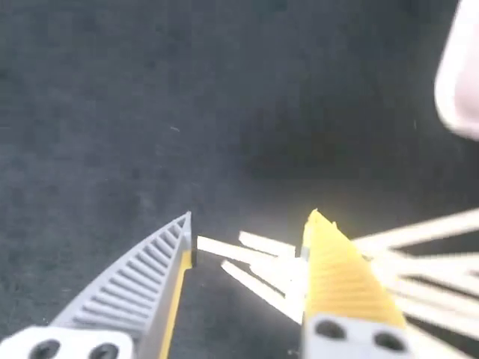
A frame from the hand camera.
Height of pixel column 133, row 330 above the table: 9.8 cm.
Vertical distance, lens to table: 16.4 cm.
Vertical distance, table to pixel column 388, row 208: 0.0 cm.
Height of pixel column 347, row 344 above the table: 10.5 cm.
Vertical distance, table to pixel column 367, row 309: 9.2 cm.
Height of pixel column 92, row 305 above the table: 9.2 cm.
